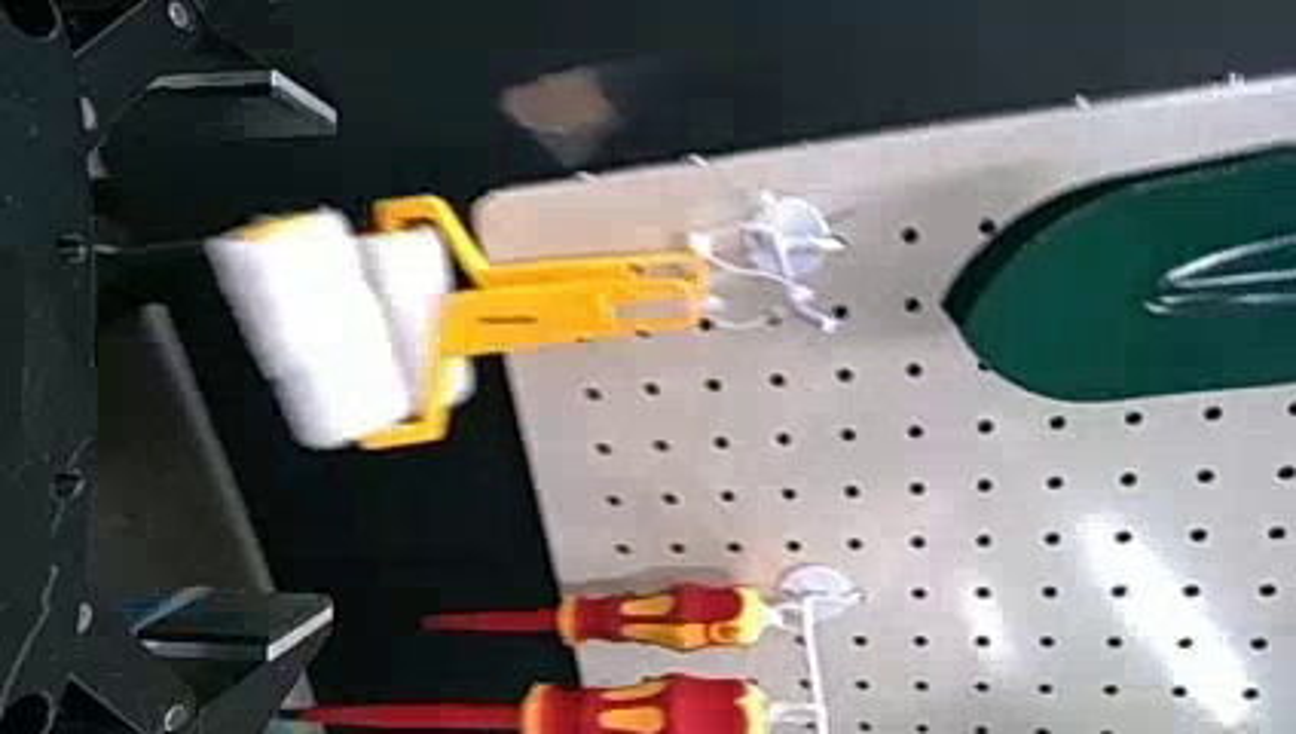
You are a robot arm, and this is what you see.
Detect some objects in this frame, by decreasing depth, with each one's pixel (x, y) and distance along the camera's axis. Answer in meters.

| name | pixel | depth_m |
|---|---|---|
| white plastic hook | [811, 594] | 0.327 |
| red yellow screwdriver | [677, 616] | 0.310 |
| white pegboard | [1028, 564] | 0.305 |
| white plastic hook | [784, 240] | 0.270 |
| yellow paint roller | [368, 341] | 0.235 |
| green plastic object | [1178, 279] | 0.170 |

